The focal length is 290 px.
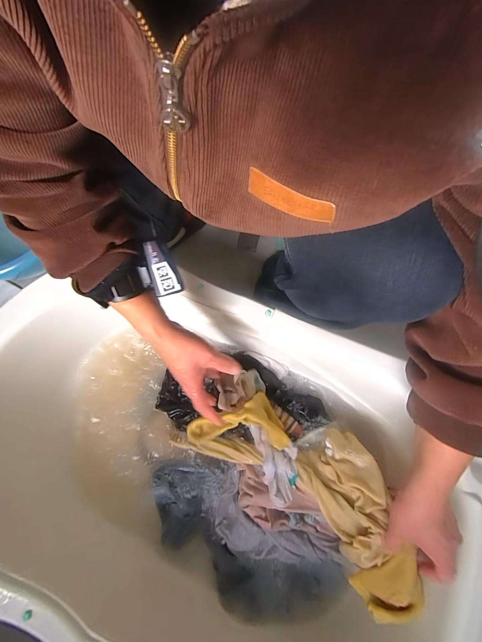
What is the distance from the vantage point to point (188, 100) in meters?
0.148

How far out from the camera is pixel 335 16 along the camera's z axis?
4.77 inches

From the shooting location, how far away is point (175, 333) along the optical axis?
0.374 m

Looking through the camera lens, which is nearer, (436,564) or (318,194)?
(318,194)

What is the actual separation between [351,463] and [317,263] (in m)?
0.361

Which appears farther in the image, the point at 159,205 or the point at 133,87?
the point at 159,205

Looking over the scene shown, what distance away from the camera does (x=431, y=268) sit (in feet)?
0.680

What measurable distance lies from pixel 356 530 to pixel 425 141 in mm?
502

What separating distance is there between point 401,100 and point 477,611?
0.561 metres

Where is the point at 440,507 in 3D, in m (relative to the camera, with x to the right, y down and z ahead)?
(0.231, 0.216, 0.337)

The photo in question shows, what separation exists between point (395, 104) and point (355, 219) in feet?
0.181

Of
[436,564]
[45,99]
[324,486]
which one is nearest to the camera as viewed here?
[45,99]

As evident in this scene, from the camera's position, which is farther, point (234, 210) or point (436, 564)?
point (436, 564)

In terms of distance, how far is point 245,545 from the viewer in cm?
48.9

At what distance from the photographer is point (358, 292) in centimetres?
24.1

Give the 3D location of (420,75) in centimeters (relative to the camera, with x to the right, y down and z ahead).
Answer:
(6.8, -9.3, 11.0)

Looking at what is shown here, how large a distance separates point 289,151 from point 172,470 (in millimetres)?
559

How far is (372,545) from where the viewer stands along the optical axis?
41.1 cm

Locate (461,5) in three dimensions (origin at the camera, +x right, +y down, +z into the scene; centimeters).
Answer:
(7.4, -10.5, 9.7)

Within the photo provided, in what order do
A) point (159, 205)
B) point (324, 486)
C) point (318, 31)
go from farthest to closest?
point (159, 205), point (324, 486), point (318, 31)

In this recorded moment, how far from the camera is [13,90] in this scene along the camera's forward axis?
0.200 m

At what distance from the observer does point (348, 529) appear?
434mm

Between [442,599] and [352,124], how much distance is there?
554mm
